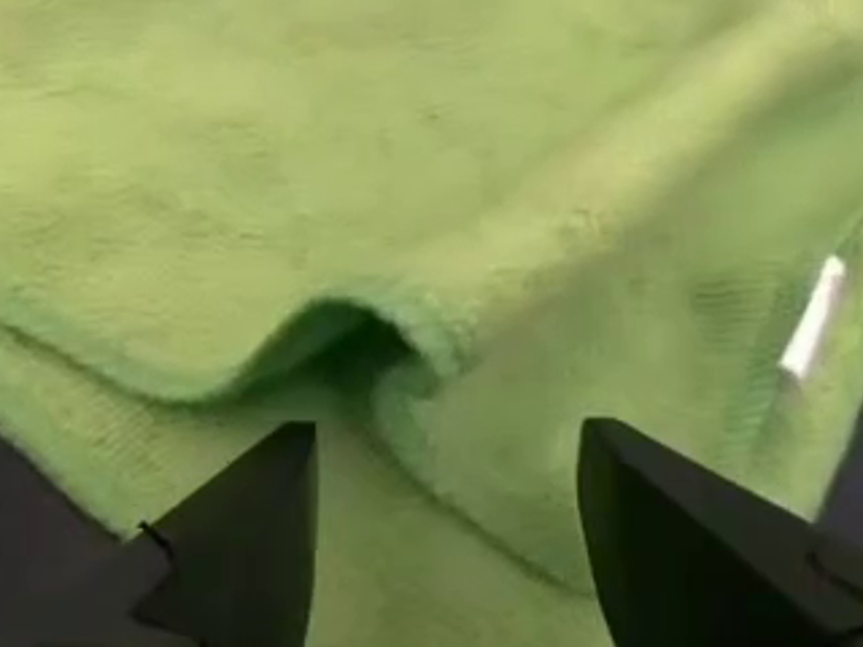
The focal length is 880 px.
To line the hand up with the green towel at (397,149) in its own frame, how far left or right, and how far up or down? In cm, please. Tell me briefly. Shift 0.4 centimeters left and 2.5 centimeters up.
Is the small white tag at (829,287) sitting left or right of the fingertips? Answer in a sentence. From the hand's current position, the small white tag at (829,287) is to the right.
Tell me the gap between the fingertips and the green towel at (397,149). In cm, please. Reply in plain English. Straight-line range from the fingertips to the green towel at (397,149): 7.6 centimeters.
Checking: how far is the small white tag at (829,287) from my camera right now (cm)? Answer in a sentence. In this image, the depth of the small white tag at (829,287) is roughly 16.3 centimeters.
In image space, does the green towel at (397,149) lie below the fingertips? No.
